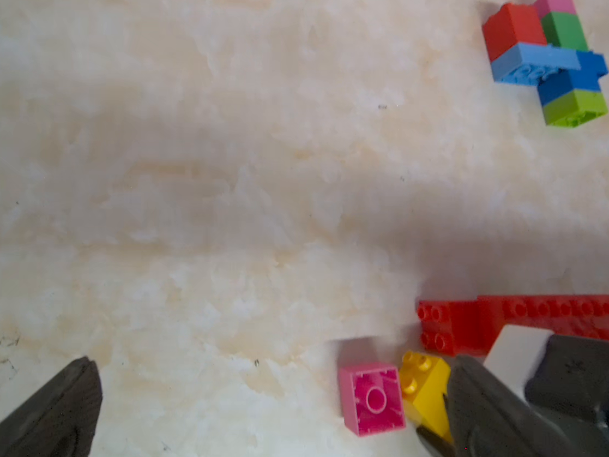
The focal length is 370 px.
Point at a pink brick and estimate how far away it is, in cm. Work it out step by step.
Position in the image: (552, 2)
Edges: (533, 5), (573, 1)
Size in pixels = √((573 − 533)² + (5 − 1)²) = 40 px
True size ≈ 3.7 cm
Distance from the camera = focal length × true size / size in pixels = 370 × 3.7 / 40 = 34.2 cm
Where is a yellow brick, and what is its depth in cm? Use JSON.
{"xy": [424, 372], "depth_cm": 22.6}
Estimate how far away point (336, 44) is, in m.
0.316
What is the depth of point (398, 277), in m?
0.269
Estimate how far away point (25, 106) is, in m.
0.246
